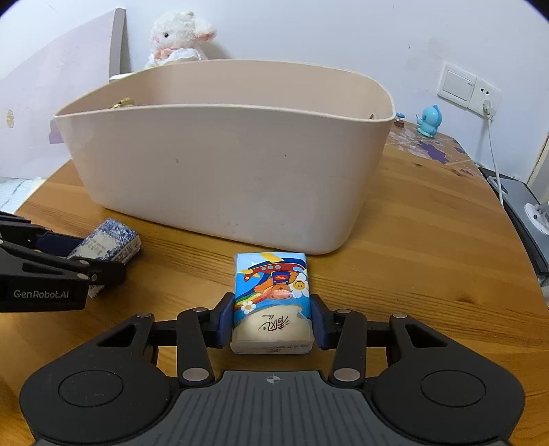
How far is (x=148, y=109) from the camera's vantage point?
120 mm

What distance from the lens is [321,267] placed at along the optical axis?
200 millimetres

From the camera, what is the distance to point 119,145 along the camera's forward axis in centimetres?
14.7

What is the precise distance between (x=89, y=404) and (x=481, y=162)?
0.784m

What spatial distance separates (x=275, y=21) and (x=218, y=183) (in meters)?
0.499

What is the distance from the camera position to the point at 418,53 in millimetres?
370

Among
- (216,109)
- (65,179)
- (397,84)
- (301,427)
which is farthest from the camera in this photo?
(397,84)

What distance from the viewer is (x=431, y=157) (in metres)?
0.365

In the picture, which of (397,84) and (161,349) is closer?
(161,349)

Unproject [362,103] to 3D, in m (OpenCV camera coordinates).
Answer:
(0.099, -0.152, 0.241)

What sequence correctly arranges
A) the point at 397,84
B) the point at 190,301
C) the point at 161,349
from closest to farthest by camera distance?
the point at 161,349, the point at 190,301, the point at 397,84

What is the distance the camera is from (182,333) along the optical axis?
78 mm

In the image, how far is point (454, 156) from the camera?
389mm

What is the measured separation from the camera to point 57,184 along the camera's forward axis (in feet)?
0.921

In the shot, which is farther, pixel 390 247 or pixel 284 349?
pixel 390 247

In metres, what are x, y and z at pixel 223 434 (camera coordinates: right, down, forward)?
(-0.009, 0.037, 0.038)

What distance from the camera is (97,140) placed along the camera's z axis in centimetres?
14.9

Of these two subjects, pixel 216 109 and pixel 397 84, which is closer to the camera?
pixel 216 109

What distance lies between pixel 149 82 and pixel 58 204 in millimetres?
206

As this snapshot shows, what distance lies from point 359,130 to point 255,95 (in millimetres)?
226

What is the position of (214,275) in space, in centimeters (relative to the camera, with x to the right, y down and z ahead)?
(-4.4, 2.6, 19.1)

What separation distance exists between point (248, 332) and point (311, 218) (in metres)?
0.083

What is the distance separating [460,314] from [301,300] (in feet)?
0.497
